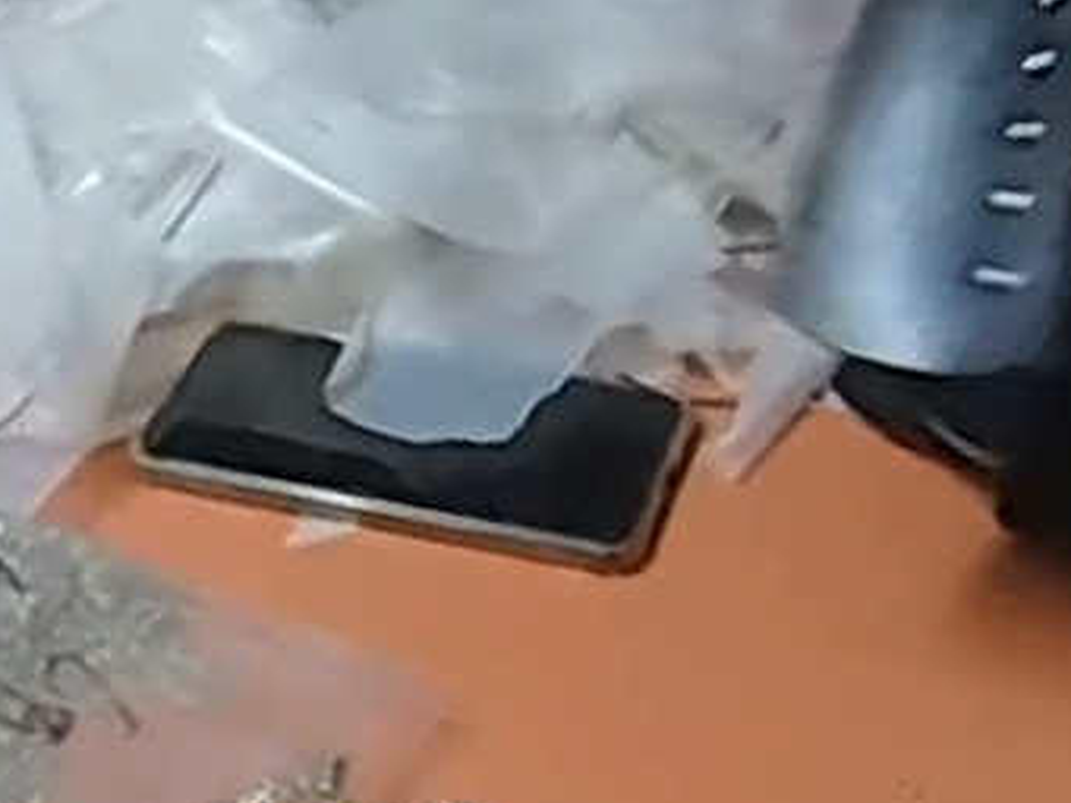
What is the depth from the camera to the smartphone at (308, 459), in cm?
64.2
